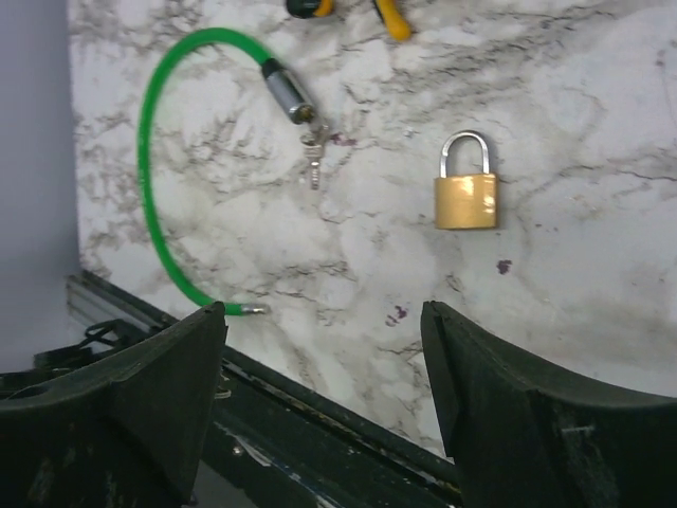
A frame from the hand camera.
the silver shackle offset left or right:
Right by 77 millimetres
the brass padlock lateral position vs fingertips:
Right by 78 millimetres
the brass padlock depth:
238 millimetres
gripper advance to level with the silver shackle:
130 millimetres
